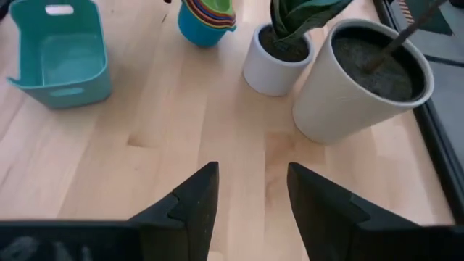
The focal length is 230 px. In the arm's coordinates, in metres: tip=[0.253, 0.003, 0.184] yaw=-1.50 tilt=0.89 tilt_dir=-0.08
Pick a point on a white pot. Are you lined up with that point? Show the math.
White pot: at (271, 75)
Going straight down, the gripper lands at: (209, 225)
Gap right in the picture ≈ 0.079 m
Gap up in the picture ≈ 0.208 m
Picture right, in the arm's axes = (cos(yaw), sin(yaw)) = (cos(-1.50), sin(-1.50)) = (0.071, -0.997)
Picture up, in the arm's axes = (-sin(yaw), cos(yaw)) = (0.997, 0.071)
Move = gap right · picture right + gap up · picture up = 0.079 · (0.071, -0.997) + 0.208 · (0.997, 0.071) = (0.213, -0.064) m
New position = tip + move = (0.253, 0.003) + (0.213, -0.064) = (0.466, -0.061) m
Distance to move = √(0.213² + (-0.064)²) = 0.222 m
Lined up (within 0.02 m)? 0.222 ≥ 0.02, so no
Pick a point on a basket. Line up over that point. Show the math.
Basket: at (56, 32)
Going straight down, the gripper lands at: (209, 225)
Gap right in the picture ≈ -0.241 m
Gap up in the picture ≈ 0.257 m
Picture right, in the arm's axes = (cos(yaw), sin(yaw)) = (cos(-1.50), sin(-1.50)) = (0.071, -0.997)
Picture up, in the arm's axes = (-sin(yaw), cos(yaw)) = (0.997, 0.071)
Move = gap right · picture right + gap up · picture up = -0.241 · (0.071, -0.997) + 0.257 · (0.997, 0.071) = (0.239, 0.259) m
New position = tip + move = (0.253, 0.003) + (0.239, 0.259) = (0.492, 0.262) m
Distance to move = √(0.239² + 0.259²) = 0.352 m
Already lined up (within 0.02 m)? 0.352 ≥ 0.02, so no
